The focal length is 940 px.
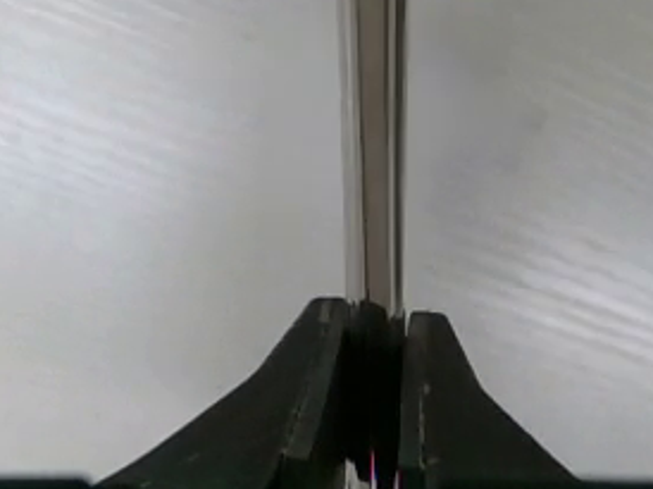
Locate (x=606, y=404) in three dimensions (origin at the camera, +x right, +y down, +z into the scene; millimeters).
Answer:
(70, 40, 229)

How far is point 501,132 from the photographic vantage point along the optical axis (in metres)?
0.191

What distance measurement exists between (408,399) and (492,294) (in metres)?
0.112

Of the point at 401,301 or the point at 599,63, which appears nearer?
the point at 599,63

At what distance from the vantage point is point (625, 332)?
21.8 centimetres

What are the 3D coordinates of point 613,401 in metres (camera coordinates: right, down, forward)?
(0.072, 0.039, 0.229)

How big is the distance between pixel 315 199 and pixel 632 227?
70mm

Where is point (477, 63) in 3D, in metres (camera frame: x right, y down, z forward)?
(0.030, -0.036, 0.183)

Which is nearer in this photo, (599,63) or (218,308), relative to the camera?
(599,63)

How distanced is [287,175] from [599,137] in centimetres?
6.6

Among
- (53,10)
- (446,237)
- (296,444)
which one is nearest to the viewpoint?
(296,444)

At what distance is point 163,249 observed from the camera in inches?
8.09

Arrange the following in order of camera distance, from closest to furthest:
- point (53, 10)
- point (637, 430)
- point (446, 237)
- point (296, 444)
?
point (296, 444) < point (53, 10) < point (446, 237) < point (637, 430)

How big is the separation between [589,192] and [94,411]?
126mm

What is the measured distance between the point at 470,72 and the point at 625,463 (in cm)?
11.4

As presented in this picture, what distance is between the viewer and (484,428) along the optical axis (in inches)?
3.67

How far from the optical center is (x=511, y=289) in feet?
0.693

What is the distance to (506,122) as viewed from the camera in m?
0.190

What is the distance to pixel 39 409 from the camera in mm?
228

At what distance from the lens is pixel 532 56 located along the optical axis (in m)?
0.182

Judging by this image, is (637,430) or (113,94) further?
(637,430)

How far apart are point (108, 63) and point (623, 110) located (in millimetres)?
103

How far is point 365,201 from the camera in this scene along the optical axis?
0.199m
